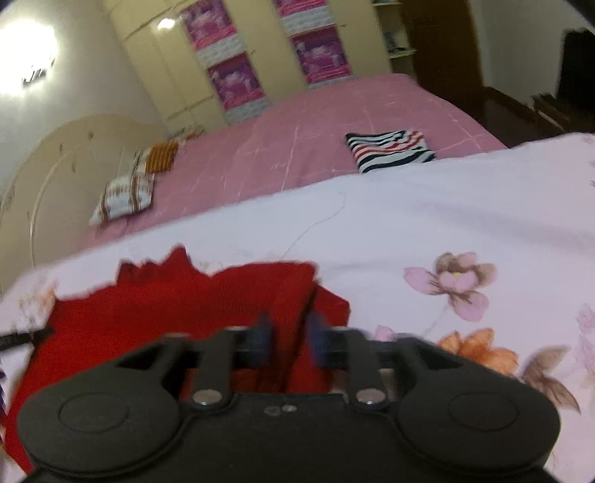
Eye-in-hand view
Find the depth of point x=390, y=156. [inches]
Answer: 27.7 inches
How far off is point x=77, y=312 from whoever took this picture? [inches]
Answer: 8.5 inches
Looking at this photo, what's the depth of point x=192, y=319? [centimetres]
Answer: 16.9 centimetres
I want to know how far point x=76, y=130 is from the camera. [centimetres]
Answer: 123.1 centimetres
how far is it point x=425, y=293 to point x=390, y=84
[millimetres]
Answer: 1555 millimetres
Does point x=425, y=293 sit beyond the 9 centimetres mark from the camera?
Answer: Yes
